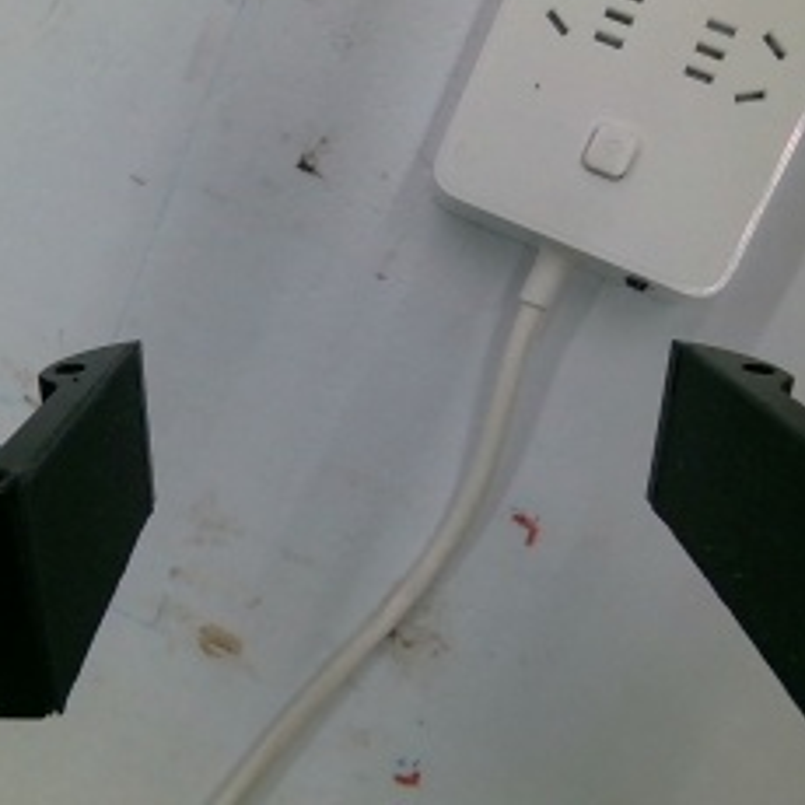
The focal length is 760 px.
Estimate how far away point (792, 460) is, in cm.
8.2
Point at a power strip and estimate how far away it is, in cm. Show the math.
Position in the image: (645, 124)
Opposite edges: (498, 9), (796, 139)
Apparent size = sqrt((796 - 498)**2 + (139 - 9)**2) = 325 px
True size ~ 8.5 cm
Depth = focal length * true size / apparent size = 760 * 8.5 / 325 = 19.9 cm
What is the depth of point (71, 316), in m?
0.262
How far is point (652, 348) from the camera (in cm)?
23.2
